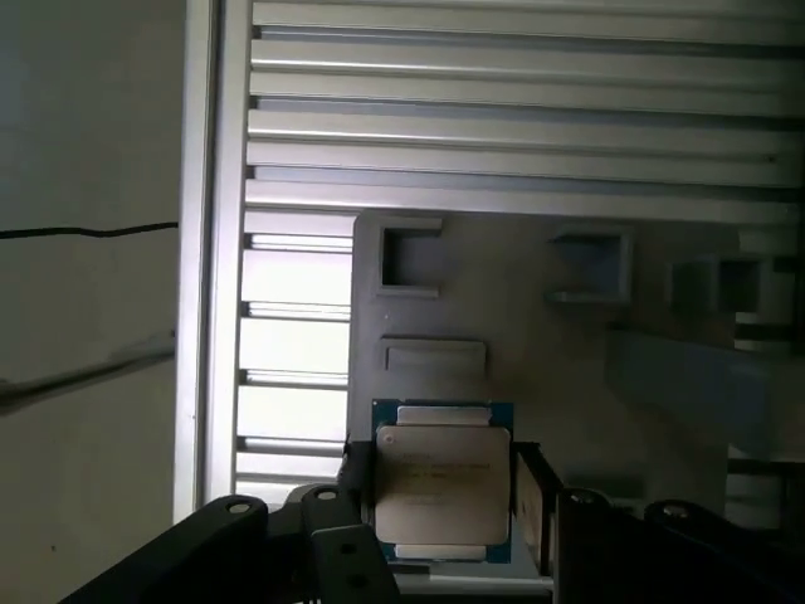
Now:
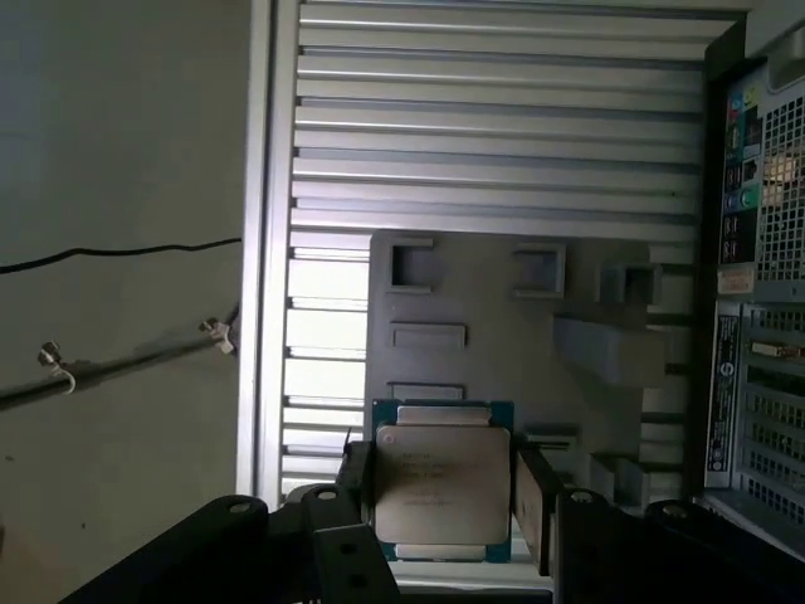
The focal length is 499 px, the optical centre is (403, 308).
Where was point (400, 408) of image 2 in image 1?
on the gripper
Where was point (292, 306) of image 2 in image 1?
[248, 313]
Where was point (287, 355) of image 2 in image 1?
[242, 380]
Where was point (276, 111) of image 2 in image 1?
[225, 45]
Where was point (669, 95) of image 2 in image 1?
[765, 21]
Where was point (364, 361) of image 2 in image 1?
[345, 389]
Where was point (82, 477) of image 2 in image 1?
[50, 500]
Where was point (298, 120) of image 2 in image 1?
[255, 58]
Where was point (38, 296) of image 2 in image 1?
[2, 301]
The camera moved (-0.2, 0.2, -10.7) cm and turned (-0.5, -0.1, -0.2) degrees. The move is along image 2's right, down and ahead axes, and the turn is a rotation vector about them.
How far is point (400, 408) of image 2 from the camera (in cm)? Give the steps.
In image 1: it moves with the camera, so can't triangulate
Depth ≈ 15.9 cm
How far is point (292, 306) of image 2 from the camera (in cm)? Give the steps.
In image 1: (248, 313)
Lens distortion: small
Without the rotation = (248, 313) rotated by (0.5, 0.1, 0.2) degrees = (249, 308)
Shift in x = 249 - 292 = -43 px
Pixels from centre = 249 - 403 = -154 px
Depth = (focal length * move right - pixels from centre * move ahead) / shift = (499 * (-0.2) - (-154) * (-10.7)) / (-43) = (-99.8 - 1647.8) / (-43) = -1747.6 / (-43) = 40.6 cm
